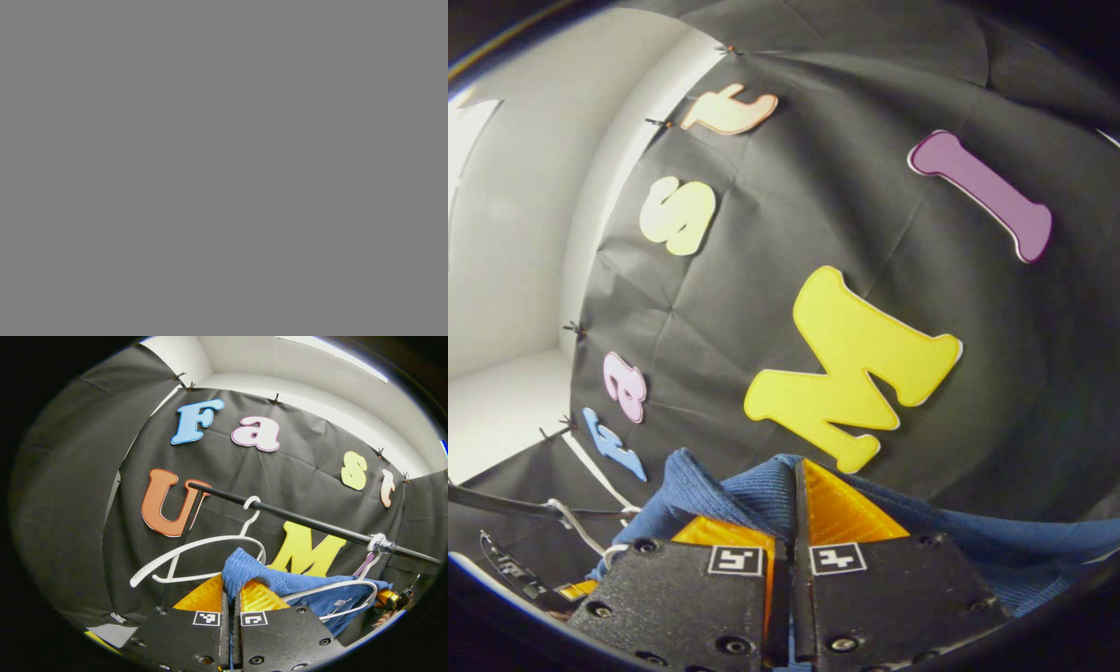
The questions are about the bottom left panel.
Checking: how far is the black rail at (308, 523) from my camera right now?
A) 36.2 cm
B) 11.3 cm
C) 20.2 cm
C
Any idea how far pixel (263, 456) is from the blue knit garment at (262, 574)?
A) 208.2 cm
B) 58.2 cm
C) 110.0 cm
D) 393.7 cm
B
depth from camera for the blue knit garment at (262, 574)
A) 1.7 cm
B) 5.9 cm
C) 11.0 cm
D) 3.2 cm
C
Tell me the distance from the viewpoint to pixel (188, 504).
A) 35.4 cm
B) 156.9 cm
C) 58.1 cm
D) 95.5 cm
C
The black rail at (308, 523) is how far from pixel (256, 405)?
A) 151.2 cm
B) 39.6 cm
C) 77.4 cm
C
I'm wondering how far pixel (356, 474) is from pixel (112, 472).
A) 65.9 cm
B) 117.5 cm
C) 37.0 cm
B
